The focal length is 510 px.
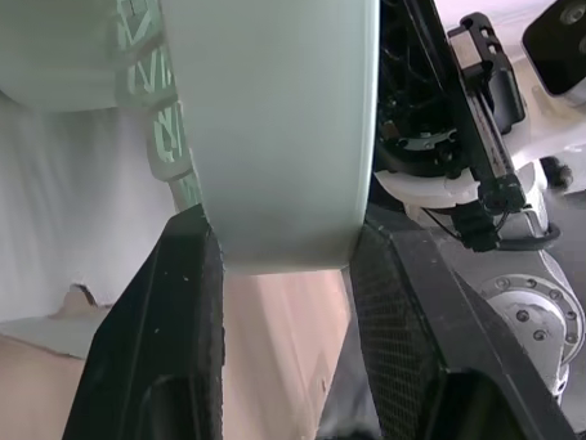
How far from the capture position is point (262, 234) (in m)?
0.08

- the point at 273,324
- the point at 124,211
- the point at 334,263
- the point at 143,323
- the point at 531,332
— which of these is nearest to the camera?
the point at 143,323

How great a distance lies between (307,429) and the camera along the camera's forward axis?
1.129 ft

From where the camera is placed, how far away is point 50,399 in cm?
10.8

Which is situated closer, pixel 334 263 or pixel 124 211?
pixel 334 263

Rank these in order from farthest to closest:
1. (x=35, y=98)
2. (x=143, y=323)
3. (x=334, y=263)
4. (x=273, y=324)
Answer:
(x=273, y=324) > (x=35, y=98) > (x=334, y=263) > (x=143, y=323)

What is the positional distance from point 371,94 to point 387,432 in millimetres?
47

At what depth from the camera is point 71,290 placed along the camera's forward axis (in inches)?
4.72

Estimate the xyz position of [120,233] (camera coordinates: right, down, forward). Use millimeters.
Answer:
(-51, 4, 146)

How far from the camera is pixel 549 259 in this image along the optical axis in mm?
233

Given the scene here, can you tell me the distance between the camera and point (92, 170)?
137 millimetres

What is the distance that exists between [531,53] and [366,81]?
13.3 cm

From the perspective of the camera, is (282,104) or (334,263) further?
(334,263)

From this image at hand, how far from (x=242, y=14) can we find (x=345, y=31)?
0.043ft

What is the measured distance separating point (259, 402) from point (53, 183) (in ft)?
0.62

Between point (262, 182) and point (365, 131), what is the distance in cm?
1.6

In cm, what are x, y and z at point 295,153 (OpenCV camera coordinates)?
(0.0, -0.9, 7.0)

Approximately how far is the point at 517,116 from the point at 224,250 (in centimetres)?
12.6

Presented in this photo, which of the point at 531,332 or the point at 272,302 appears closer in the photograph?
the point at 531,332

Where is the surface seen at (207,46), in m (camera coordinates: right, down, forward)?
(-0.011, -0.022, 0.061)

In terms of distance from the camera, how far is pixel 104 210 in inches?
5.51

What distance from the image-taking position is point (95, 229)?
0.440ft

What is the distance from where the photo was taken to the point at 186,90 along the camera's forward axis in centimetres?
6.4
